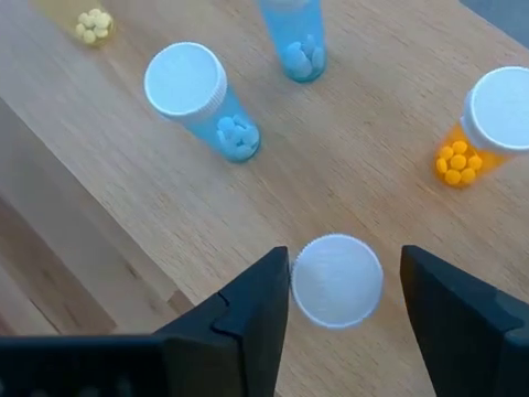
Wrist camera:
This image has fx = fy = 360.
Would pushing the orange bottle seen at <498, 126> toward the white-capped bottle seen at <336, 280> send it rightward in this image?
A) yes
B) no
B) no
Relative to the orange bottle seen at <498, 126>, is a rightward gripper move in the camera view a move away from or toward it?
A) away from
B) toward
B) toward
